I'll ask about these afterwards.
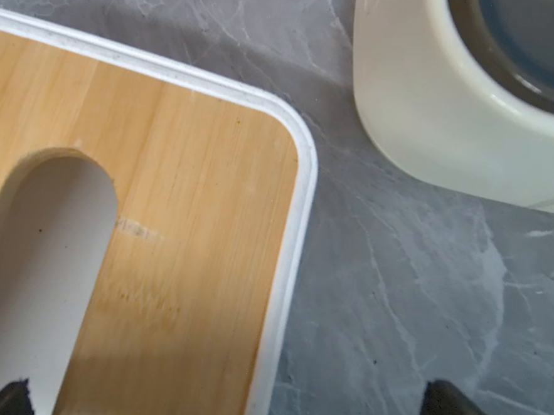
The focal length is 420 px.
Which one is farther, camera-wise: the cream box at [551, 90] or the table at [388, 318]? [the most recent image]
The table.
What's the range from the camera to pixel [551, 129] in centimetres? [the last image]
About 12.0 cm.
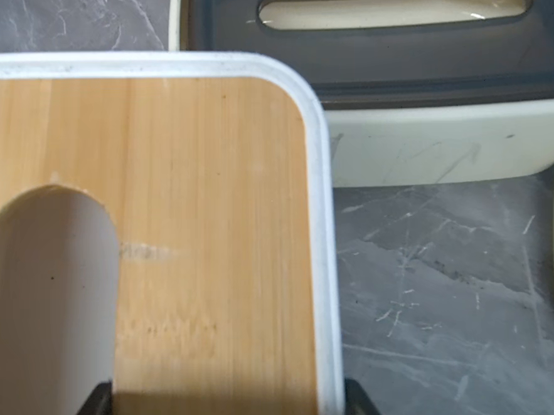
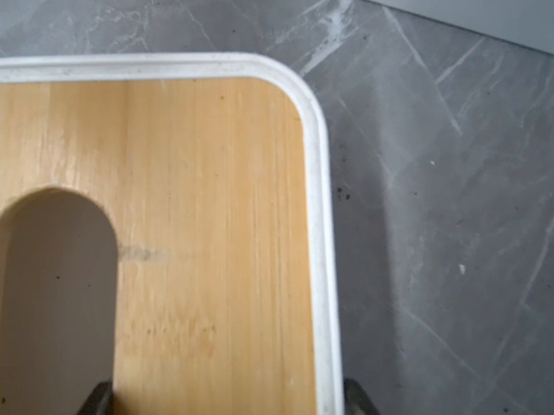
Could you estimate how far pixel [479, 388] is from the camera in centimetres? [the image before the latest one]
About 20.3 cm.
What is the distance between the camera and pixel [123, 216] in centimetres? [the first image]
About 10.7 cm.
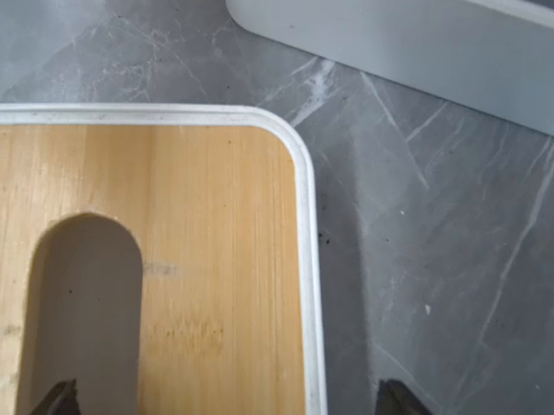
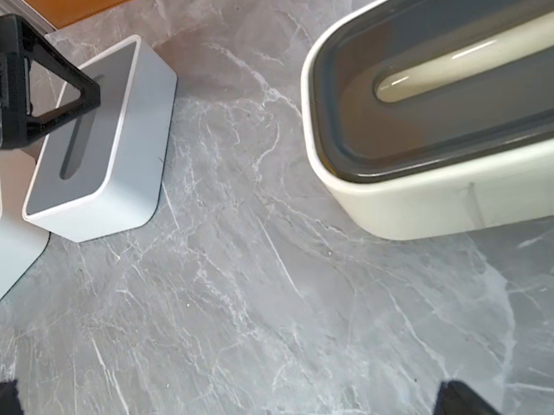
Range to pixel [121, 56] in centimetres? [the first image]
About 11.3 cm.
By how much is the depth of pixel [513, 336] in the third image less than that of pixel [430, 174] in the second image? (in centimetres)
4.7 cm.
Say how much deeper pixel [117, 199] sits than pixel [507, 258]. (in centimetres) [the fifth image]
About 11.4 cm.
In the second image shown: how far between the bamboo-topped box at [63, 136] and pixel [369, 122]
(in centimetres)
About 11.4 cm.
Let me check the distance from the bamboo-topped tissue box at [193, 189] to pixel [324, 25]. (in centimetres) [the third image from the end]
About 10.6 cm.
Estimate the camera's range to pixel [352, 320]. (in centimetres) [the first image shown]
About 17.2 cm.
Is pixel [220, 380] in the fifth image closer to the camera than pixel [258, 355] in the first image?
No.
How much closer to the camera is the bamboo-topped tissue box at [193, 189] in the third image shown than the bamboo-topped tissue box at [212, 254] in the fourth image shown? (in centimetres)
2.3 cm.
